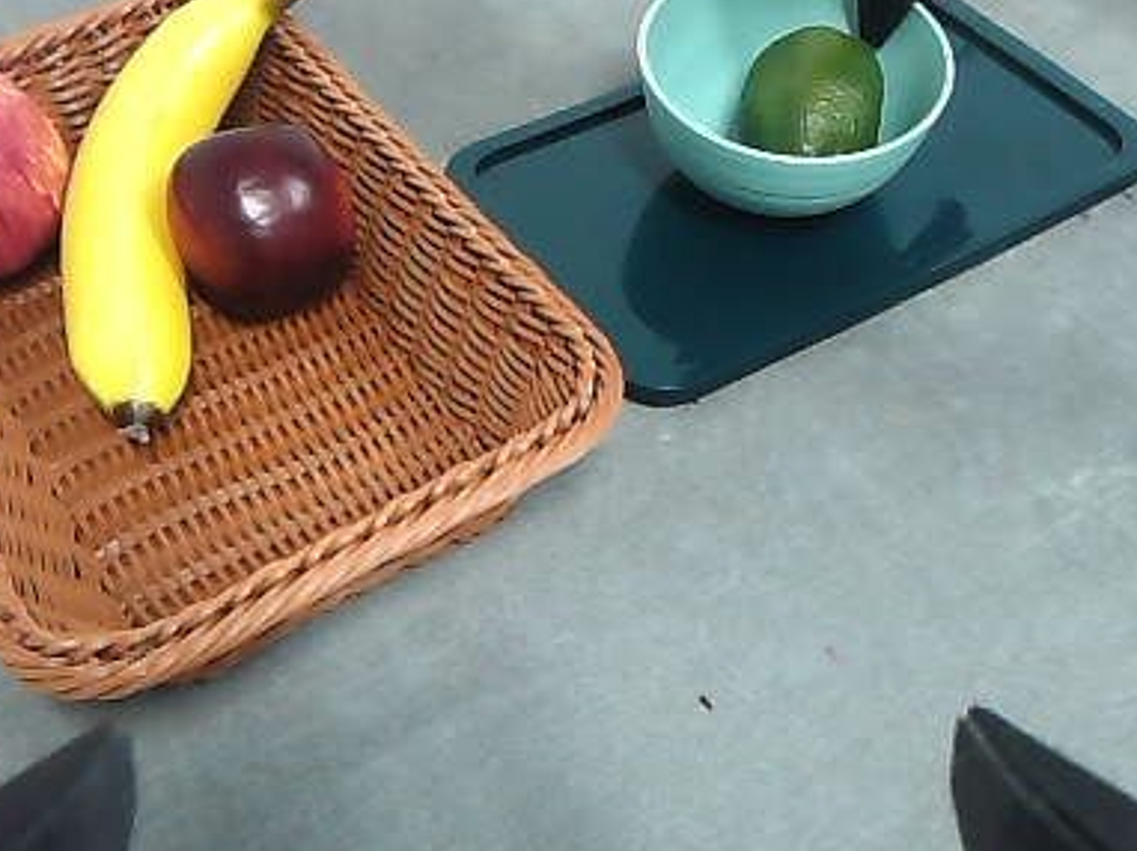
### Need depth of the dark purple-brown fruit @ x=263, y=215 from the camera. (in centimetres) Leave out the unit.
45.9

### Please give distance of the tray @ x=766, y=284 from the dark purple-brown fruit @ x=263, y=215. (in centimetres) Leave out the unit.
19.2

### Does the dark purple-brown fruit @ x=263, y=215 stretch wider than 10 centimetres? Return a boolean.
false

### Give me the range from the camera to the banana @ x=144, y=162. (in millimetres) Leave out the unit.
489

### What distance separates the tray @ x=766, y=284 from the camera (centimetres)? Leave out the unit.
52.1

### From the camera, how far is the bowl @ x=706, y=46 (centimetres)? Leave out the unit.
55.5

